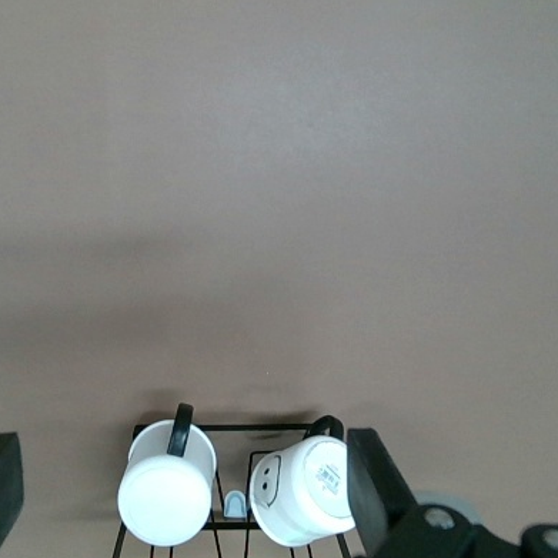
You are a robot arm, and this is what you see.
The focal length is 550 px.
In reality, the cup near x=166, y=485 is 0.08 m wide.
